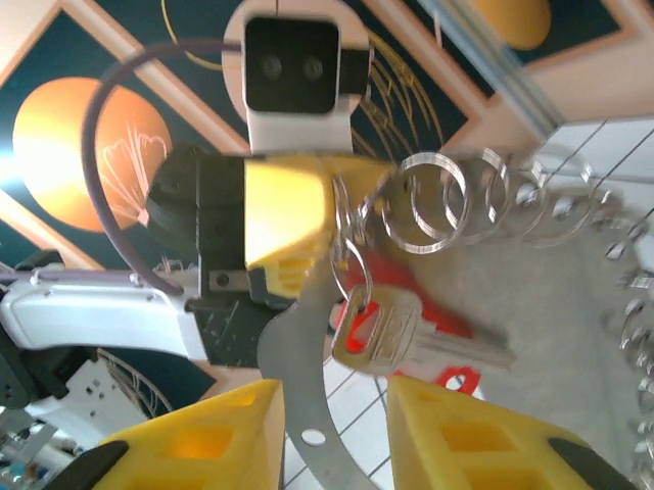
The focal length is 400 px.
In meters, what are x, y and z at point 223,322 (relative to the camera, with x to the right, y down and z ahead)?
(-0.071, 0.050, 0.276)

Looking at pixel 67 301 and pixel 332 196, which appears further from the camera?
pixel 67 301

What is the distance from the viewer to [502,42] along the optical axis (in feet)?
2.19

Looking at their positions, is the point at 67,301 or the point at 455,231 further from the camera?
the point at 67,301

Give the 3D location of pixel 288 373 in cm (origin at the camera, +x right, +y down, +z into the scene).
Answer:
(-1.1, 3.7, 12.2)

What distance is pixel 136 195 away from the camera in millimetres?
713

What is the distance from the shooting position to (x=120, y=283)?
1.050 feet

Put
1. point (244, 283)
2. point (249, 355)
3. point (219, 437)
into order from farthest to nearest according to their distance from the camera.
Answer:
point (249, 355)
point (244, 283)
point (219, 437)

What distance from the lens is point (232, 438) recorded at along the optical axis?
0.07m

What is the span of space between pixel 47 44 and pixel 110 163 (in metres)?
0.20

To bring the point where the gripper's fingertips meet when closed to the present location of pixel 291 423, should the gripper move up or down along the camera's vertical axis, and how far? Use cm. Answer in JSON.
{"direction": "down", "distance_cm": 1.9}

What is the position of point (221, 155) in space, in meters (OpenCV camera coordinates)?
(-0.047, -0.042, 0.179)

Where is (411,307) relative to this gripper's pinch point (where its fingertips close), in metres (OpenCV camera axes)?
(0.020, -0.019, 0.012)

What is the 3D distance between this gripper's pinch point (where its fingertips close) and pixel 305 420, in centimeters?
3.7

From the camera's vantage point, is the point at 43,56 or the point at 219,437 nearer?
the point at 219,437

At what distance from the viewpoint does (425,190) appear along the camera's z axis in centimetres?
10.8

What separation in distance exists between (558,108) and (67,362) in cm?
80.1

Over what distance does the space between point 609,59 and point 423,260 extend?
1.938 feet

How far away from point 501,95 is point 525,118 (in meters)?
0.06

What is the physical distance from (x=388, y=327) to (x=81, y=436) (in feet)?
1.41

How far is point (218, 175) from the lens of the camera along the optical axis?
17.8cm

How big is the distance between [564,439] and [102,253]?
0.81m

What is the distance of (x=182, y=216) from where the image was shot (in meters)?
0.25

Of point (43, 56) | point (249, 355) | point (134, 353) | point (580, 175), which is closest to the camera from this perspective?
point (249, 355)

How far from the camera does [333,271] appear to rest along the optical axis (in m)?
0.11

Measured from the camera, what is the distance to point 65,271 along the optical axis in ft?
1.12

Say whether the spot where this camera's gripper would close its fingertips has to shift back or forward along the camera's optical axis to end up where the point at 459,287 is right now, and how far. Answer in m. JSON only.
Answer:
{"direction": "forward", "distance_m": 0.017}
